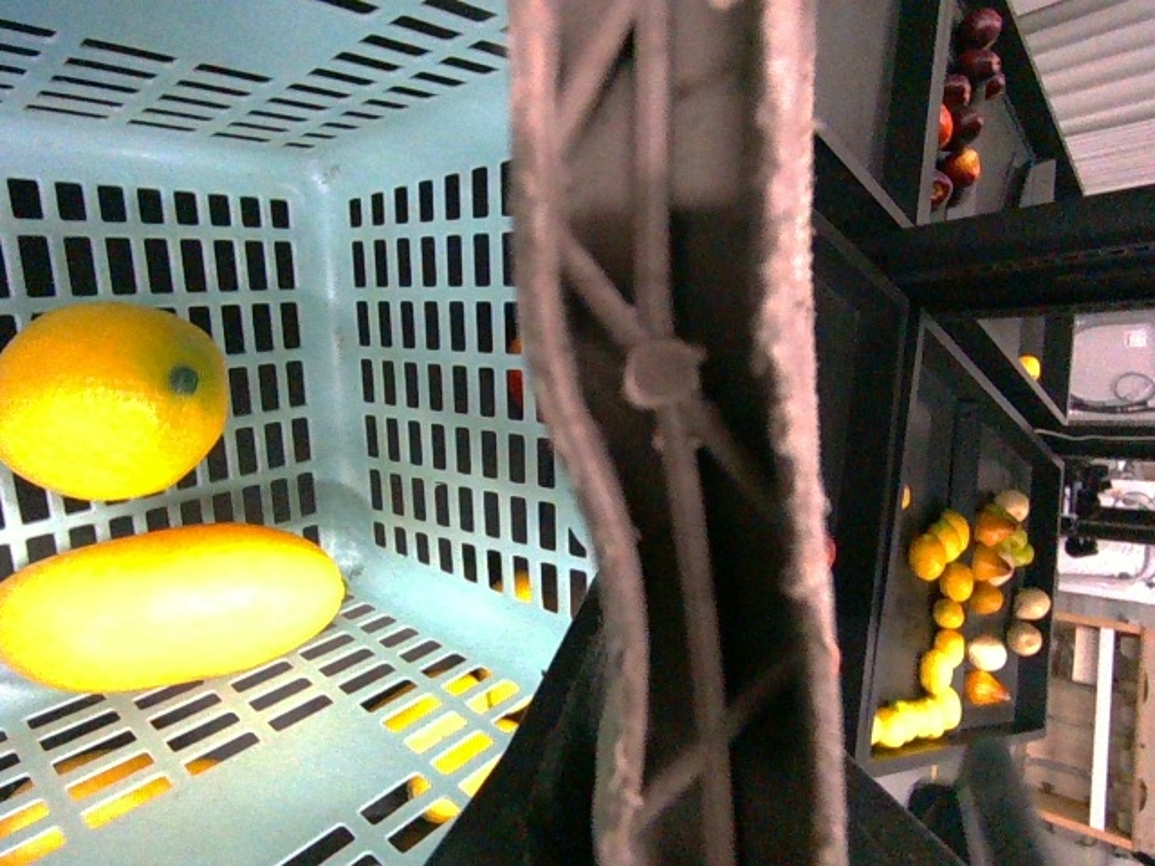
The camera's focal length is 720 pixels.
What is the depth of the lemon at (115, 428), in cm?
23.6
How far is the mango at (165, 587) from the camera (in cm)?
25.8
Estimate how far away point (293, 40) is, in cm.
19.4
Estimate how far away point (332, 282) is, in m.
0.326
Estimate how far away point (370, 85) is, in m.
0.226
